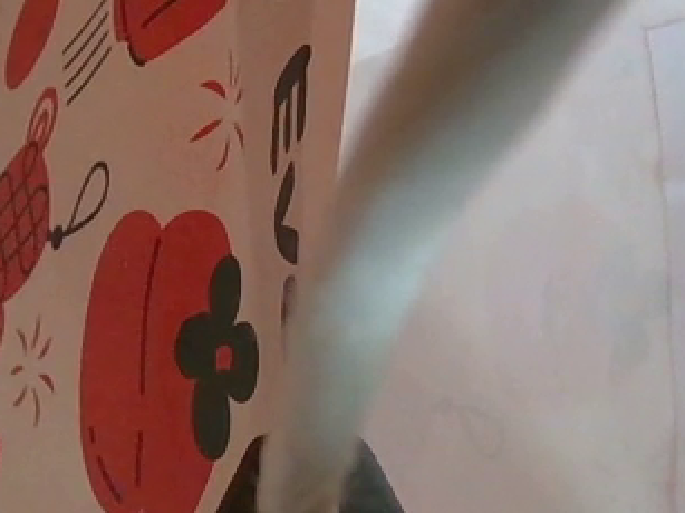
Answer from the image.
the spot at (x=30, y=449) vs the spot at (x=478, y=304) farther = spot at (x=478, y=304)
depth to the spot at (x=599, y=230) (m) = 0.20
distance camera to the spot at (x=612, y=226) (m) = 0.20
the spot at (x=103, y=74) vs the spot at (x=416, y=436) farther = spot at (x=416, y=436)
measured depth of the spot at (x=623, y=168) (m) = 0.20
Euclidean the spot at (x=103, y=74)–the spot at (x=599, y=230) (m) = 0.13
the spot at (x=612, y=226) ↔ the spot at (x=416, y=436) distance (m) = 0.07
